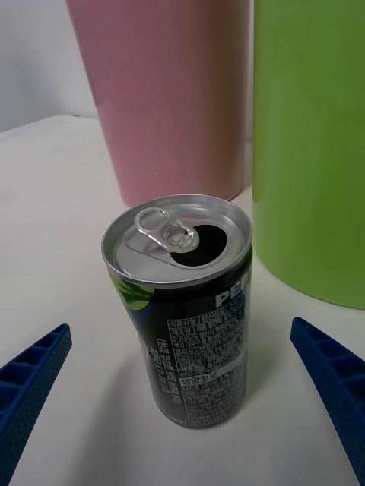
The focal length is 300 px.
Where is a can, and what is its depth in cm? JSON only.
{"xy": [186, 304], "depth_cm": 8.9}
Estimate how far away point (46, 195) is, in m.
0.39
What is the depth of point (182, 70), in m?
0.23
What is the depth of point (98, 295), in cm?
23.0
